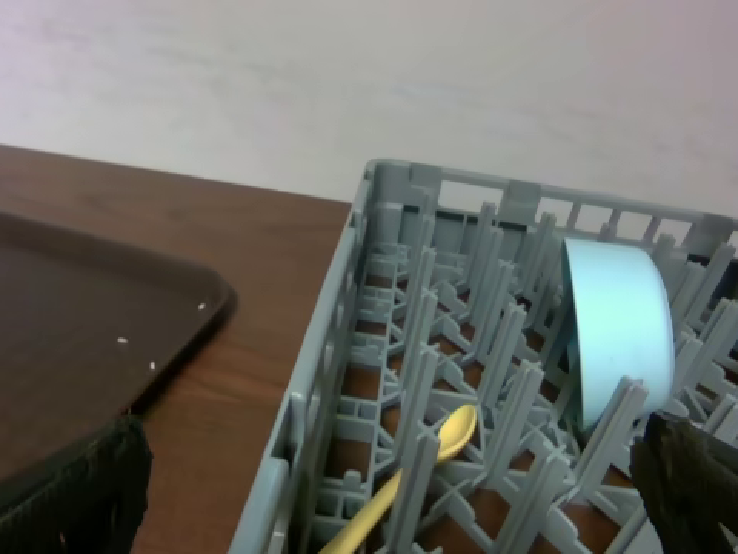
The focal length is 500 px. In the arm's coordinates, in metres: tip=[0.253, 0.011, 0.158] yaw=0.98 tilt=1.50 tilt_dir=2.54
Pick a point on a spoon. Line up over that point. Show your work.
Spoon: at (455, 433)
Where the gripper would land: below the picture
Gap right in the picture ~ 0.054 m
Gap up in the picture ~ 0.134 m
Picture right, in the arm's axes = (cos(yaw), sin(yaw)) = (cos(0.98), sin(0.98)) = (0.557, 0.830)
Picture up, in the arm's axes = (-sin(yaw), cos(yaw)) = (-0.830, 0.557)
Move = gap right * picture right + gap up * picture up = 0.054 * (0.557, 0.830) + 0.134 * (-0.830, 0.557) = (-0.081, 0.119) m
Goal = tip + move = (0.253, 0.011) + (-0.081, 0.119) = (0.172, 0.130) m
Distance to move = sqrt((-0.081)**2 + 0.119**2) = 0.144 m
Already lined up (within 0.02 m)? 0.144 >= 0.02, so no
